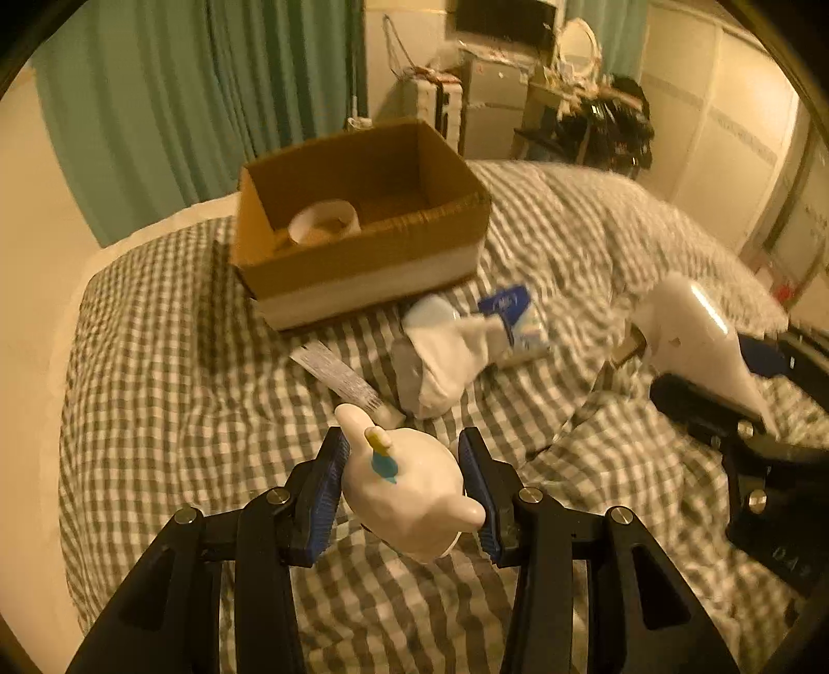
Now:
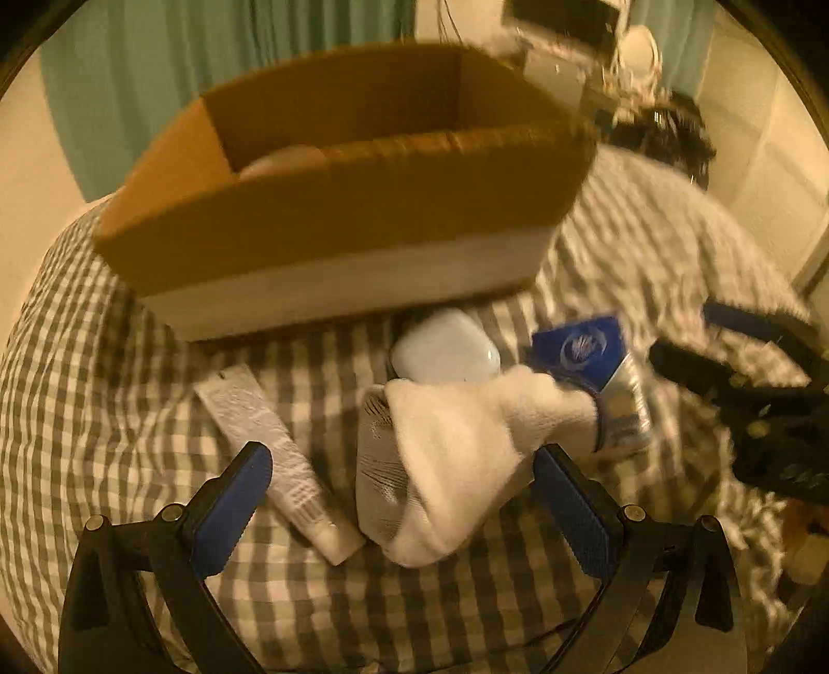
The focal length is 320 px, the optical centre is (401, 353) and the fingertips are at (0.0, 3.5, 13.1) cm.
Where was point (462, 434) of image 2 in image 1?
[445, 346]
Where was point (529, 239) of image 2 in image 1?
[467, 252]
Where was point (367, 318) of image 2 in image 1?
[383, 306]
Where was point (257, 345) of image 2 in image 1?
[320, 330]
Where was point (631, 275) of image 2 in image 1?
[543, 260]
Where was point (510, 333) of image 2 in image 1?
[464, 303]
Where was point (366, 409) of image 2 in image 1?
[395, 349]
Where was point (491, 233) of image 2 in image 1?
[447, 251]
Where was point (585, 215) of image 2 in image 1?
[511, 227]
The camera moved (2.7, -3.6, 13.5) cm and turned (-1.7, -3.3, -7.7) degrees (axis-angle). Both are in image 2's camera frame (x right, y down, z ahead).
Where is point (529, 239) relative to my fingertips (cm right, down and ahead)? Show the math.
Same point in image 1: (467, 252)
Lens distortion: too large to triangulate
Estimated depth ≈ 13.0 cm
Right of the camera ≈ 5.8 cm
Down from the camera ≈ -5.2 cm
From the fingertips = (right, down, depth) - fingertips = (5.8, -5.2, 13.0) - (0.0, 3.5, 13.1) = (5.8, -8.7, -0.1) cm
Between the fingers? no
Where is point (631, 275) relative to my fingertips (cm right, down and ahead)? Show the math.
Same point in image 1: (543, 260)
Lens distortion: too large to triangulate
Estimated depth ≈ 18.4 cm
Right of the camera ≈ 16.8 cm
Down from the camera ≈ -5.7 cm
From the fingertips = (right, down, depth) - fingertips = (16.8, -5.7, 18.4) - (0.0, 3.5, 13.1) = (16.8, -9.2, 5.3) cm
Between the fingers? no
